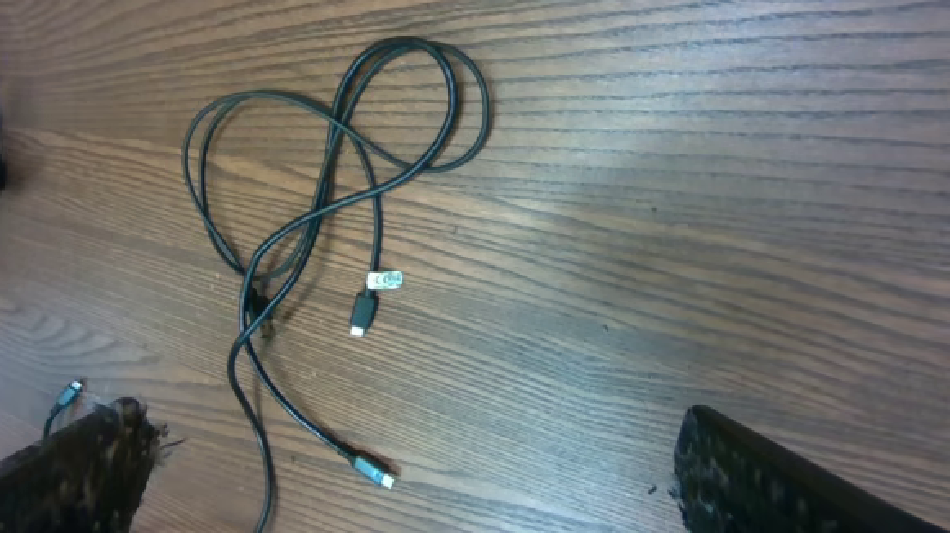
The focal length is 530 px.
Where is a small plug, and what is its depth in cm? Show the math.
Pixel: (363, 313)
Opposite edges: (358, 335), (369, 290)
Apparent size = √((369 - 358)² + (335 - 290)²) = 46 px
Actual size ≈ 2.9 cm
Distance from the camera = focal length × actual size / apparent size = 530 × 2.9 / 46 = 33.4 cm
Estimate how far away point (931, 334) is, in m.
0.21
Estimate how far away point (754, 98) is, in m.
0.22
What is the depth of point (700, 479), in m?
0.09
